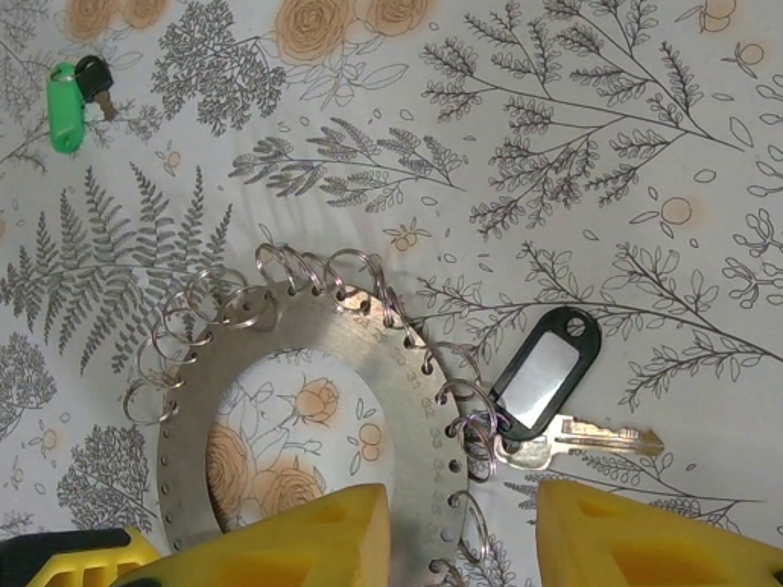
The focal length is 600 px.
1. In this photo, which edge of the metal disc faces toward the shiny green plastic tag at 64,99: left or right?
left
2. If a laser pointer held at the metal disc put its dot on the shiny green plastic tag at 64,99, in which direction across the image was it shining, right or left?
left
